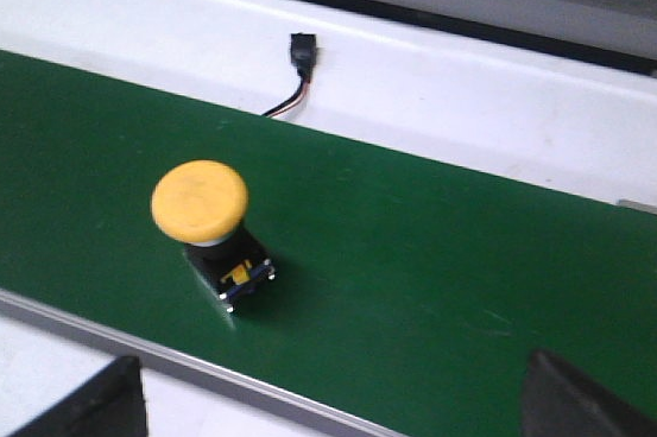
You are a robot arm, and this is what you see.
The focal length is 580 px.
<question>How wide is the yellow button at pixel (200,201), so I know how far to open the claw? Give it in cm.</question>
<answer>Maybe 3.6 centimeters.</answer>
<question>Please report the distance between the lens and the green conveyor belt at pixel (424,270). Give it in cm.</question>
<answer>Close to 29.5 centimeters.</answer>
